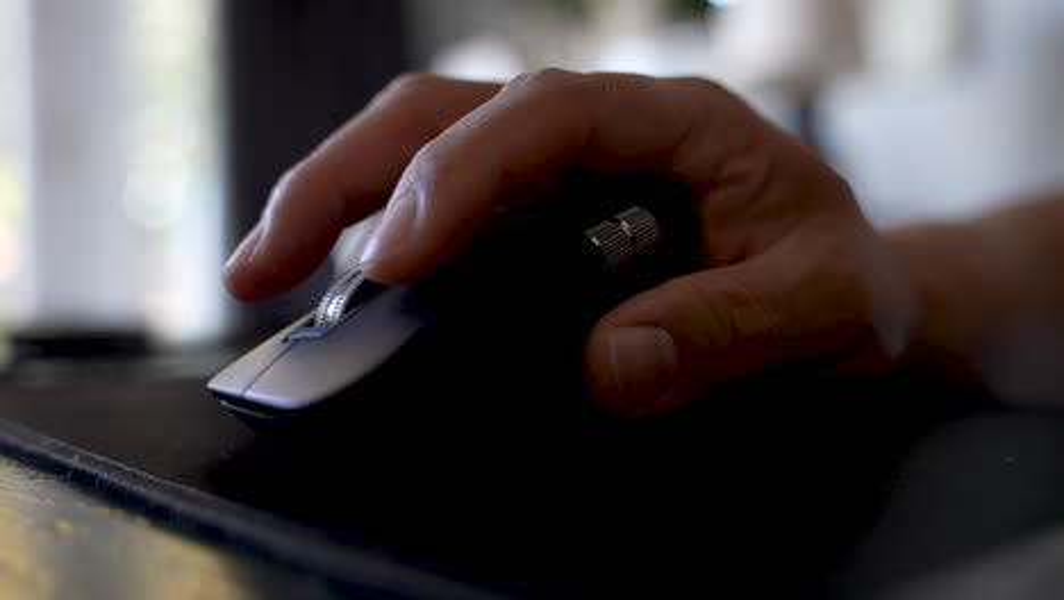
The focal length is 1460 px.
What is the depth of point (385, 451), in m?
0.267
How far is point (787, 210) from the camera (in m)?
0.341
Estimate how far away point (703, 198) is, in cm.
33.7
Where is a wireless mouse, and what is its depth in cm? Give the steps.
Position in the image: (476, 314)
Edge pixels: (239, 414), (694, 219)
Size in the image = sqrt((694 - 239)**2 + (414 - 219)**2) = 495 px
Actual size ~ 9.5 cm
Distance = focal length * actual size / size in the image = 1460 * 9.5 / 495 = 28.0 cm
